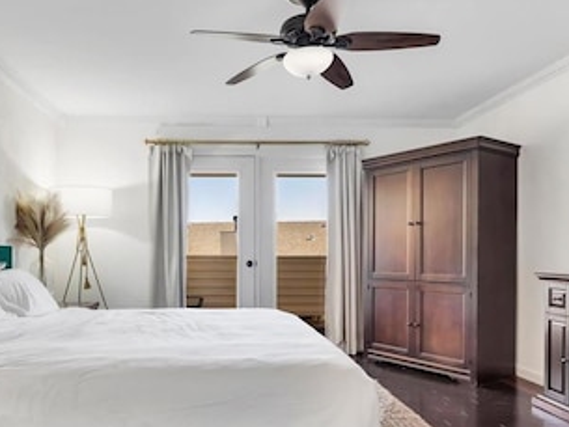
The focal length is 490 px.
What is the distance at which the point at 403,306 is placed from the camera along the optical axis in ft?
15.4

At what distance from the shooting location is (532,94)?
4.55 meters

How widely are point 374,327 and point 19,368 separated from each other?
379 centimetres

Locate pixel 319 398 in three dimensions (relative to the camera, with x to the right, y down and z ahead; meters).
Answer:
(0.12, 0.66, 1.72)

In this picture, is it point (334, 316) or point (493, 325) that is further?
point (334, 316)

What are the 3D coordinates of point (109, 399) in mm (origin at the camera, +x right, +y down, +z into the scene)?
(-618, 656, 1612)

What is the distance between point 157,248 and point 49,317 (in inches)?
89.7

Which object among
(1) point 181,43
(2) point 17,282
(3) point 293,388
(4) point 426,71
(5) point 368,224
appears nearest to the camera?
(3) point 293,388

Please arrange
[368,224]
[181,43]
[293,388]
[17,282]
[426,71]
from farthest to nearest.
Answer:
[368,224] → [426,71] → [181,43] → [17,282] → [293,388]

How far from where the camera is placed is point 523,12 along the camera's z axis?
3.27 metres

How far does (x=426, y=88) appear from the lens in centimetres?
463

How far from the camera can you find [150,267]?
5053 mm

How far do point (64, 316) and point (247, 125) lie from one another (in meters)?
3.08

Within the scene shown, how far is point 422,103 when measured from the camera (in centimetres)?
507

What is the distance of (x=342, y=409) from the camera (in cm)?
173

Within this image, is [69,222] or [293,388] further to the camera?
[69,222]

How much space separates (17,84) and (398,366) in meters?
4.19

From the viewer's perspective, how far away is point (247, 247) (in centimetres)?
536

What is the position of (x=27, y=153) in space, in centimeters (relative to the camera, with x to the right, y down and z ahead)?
(-228, -52, 416)

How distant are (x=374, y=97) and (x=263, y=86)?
1.09 metres

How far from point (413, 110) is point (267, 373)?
4130 mm

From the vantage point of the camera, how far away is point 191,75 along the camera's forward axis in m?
4.06

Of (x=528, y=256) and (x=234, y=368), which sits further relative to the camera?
(x=528, y=256)
